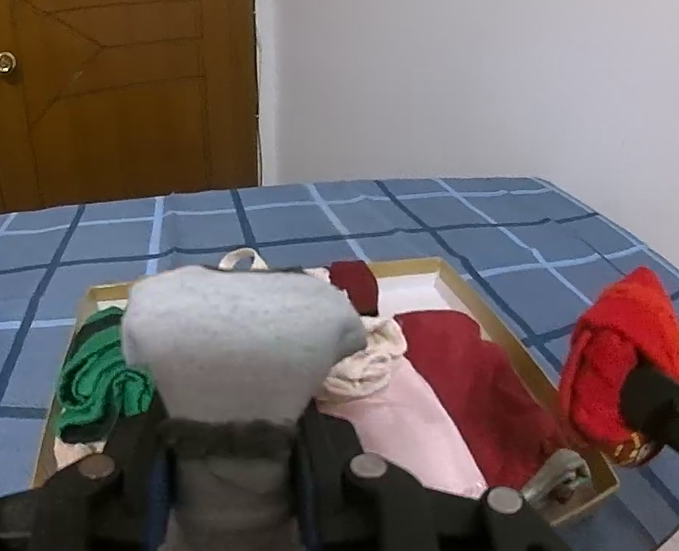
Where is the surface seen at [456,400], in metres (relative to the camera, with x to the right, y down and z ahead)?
(0.068, 0.069, 0.245)

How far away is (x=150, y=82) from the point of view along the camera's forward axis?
1156mm

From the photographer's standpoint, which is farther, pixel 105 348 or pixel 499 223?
pixel 499 223

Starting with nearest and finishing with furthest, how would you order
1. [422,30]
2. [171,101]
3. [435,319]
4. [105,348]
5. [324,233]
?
[105,348] < [435,319] < [324,233] < [422,30] < [171,101]

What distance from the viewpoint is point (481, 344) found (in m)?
0.277

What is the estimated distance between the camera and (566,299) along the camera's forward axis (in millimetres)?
420

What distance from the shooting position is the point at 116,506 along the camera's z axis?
2.60 inches

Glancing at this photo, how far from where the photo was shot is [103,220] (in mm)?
493

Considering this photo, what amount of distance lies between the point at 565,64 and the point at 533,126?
0.457 ft

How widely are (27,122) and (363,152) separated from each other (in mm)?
933

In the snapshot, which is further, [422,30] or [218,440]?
[422,30]

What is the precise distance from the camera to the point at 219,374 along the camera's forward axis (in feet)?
0.300

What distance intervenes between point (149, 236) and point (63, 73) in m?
0.893

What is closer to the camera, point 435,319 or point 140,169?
point 435,319

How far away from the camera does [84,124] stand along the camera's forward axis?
3.549ft

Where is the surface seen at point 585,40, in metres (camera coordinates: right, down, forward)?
(0.450, -0.385, 0.622)

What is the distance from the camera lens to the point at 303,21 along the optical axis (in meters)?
1.201

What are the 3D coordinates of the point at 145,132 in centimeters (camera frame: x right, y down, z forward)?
(-56.3, -43.3, 121.6)

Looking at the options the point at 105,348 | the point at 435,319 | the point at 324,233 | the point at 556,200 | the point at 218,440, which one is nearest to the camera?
the point at 218,440

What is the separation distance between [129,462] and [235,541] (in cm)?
3.8

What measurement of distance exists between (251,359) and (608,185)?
2.576 feet

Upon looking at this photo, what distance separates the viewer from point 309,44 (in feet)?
3.992

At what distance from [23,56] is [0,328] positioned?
1.010 m
